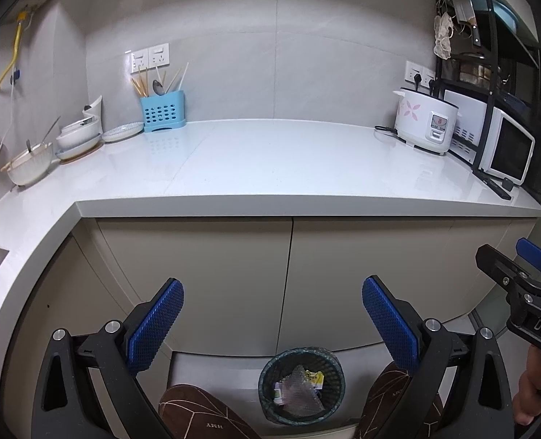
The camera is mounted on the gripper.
Which one is deeper in the image, pixel (173, 330) or the countertop seen at (274, 163)? Answer in a sentence. Pixel (173, 330) is more distant.
I want to know how far the countertop seen at (274, 163) is from pixel (173, 330). Roughly is fine. Answer in a sentence. That's roughly 61 cm.
So which is further, pixel (439, 171) or pixel (203, 395)? Answer in a sentence. That would be pixel (439, 171).
What's the camera's distance to pixel (362, 75)? Roughly is fine. Answer in a sentence. Pixel (362, 75) sits about 65 cm away.
